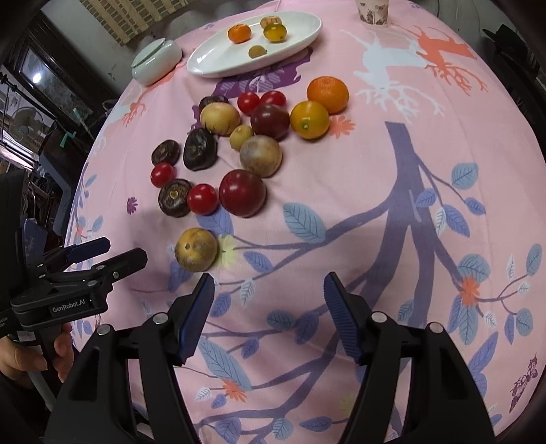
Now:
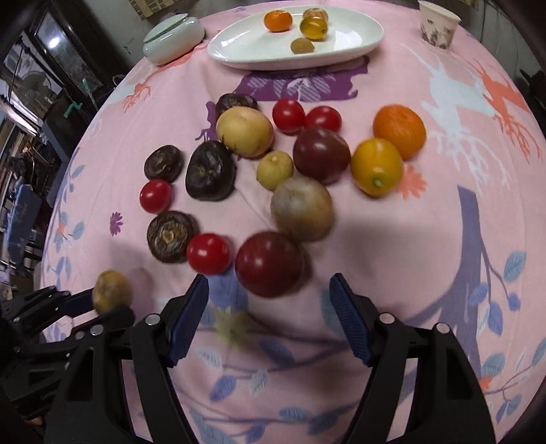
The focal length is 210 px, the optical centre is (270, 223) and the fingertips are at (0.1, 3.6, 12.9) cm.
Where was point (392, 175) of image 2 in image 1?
[316, 119]
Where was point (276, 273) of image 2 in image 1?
[246, 194]
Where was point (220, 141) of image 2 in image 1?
[204, 127]
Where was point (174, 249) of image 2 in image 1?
[179, 203]
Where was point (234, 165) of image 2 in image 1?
[216, 141]
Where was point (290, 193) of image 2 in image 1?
[248, 144]
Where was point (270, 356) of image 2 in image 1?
[253, 265]
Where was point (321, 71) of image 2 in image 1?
[274, 68]
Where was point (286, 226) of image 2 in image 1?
[249, 165]
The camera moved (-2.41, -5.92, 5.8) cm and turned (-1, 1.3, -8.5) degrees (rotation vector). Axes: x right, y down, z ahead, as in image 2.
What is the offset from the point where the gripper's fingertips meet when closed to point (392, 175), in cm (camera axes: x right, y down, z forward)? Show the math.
In image 1: (316, 119)
Lens distortion: too large to triangulate
Depth by eye ≈ 11.1 cm
Right of the camera ≈ 7.5 cm
Down from the camera ≈ -2.9 cm
From the fingertips = (right, down, depth) - fingertips = (7.5, -2.9, 11.1) - (0.1, 3.6, 12.9) = (7.4, -6.5, -1.8) cm
Between the fingers? no
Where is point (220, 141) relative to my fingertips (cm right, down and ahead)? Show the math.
In image 1: (204, 127)
Lens distortion: too large to triangulate
Depth by eye ≈ 15.2 cm
Right of the camera ≈ -3.9 cm
Down from the camera ≈ -6.3 cm
From the fingertips = (right, down, depth) - fingertips = (-3.9, -6.3, 15.2) - (0.1, 3.6, 12.9) = (-4.0, -9.9, 2.3) cm
Between the fingers? no
